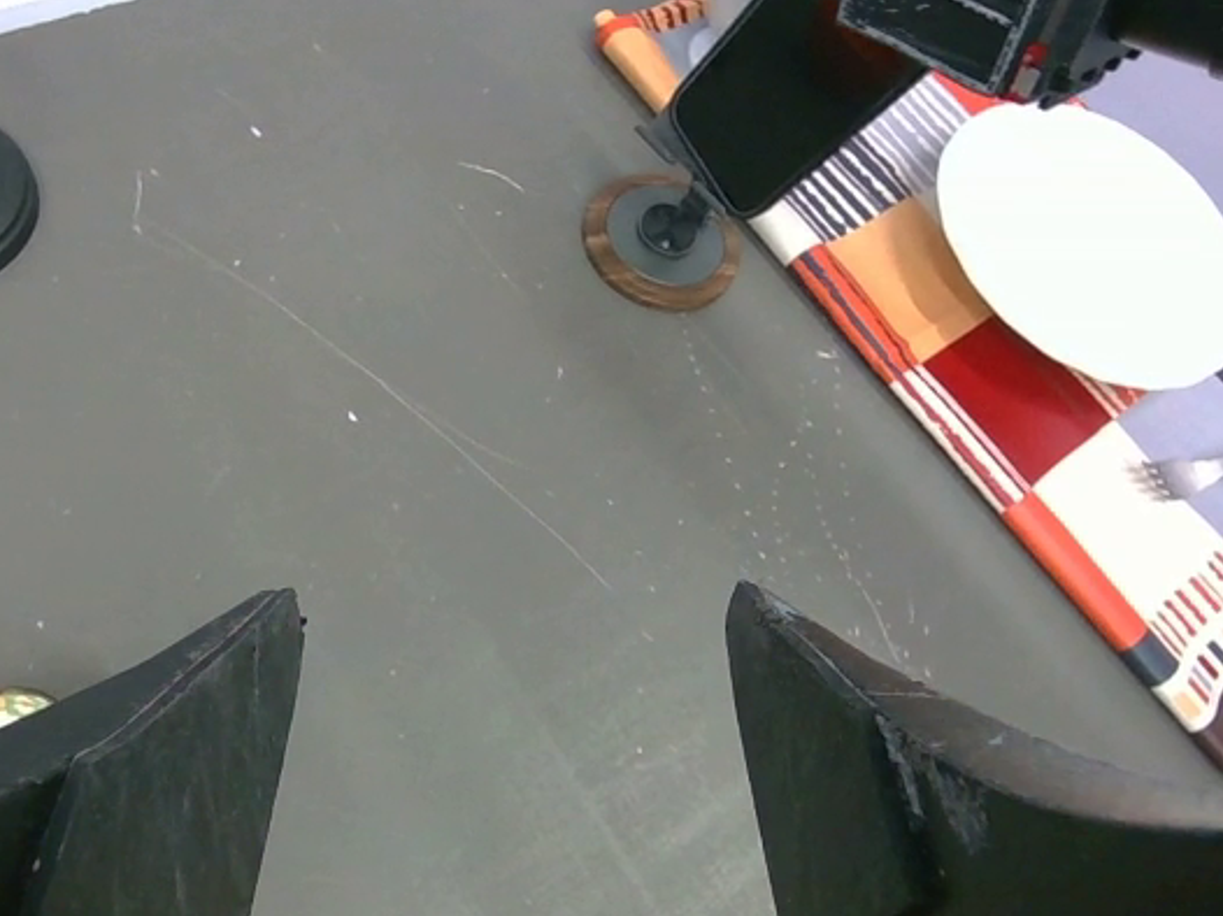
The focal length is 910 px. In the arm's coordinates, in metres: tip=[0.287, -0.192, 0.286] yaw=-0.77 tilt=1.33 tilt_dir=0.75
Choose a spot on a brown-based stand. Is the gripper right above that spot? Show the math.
Brown-based stand: at (663, 245)
Spot straight below the gripper: (403, 811)
Offset right in the image ≈ 0.131 m
Offset up in the image ≈ 0.307 m
Image right, in the arm's axes = (cos(yaw), sin(yaw)) = (cos(-0.77), sin(-0.77)) = (0.718, -0.696)
Image up, in the arm's axes = (-sin(yaw), cos(yaw)) = (0.696, 0.718)
Move = offset right × image right + offset up × image up = 0.131 × (0.718, -0.696) + 0.307 × (0.696, 0.718) = (0.308, 0.129) m
Target = tip + move = (0.287, -0.192) + (0.308, 0.129) = (0.595, -0.063) m
Distance to move = √(0.308² + 0.129²) = 0.334 m
Lined up (within 0.02 m)? 0.334 ≥ 0.02, so no
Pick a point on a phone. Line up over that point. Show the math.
Phone: at (787, 77)
Spot straight below the gripper: (403, 811)
Offset right in the image ≈ 0.149 m
Offset up in the image ≈ 0.302 m
Image right, in the arm's axes = (cos(yaw), sin(yaw)) = (cos(-0.77), sin(-0.77)) = (0.718, -0.696)
Image up, in the arm's axes = (-sin(yaw), cos(yaw)) = (0.696, 0.718)
Move = offset right × image right + offset up × image up = 0.149 × (0.718, -0.696) + 0.302 × (0.696, 0.718) = (0.317, 0.113) m
Target = tip + move = (0.287, -0.192) + (0.317, 0.113) = (0.604, -0.079) m
Distance to move = √(0.317² + 0.113²) = 0.337 m
Lined up to begin with (within 0.02 m)? 0.337 ≥ 0.02, so no
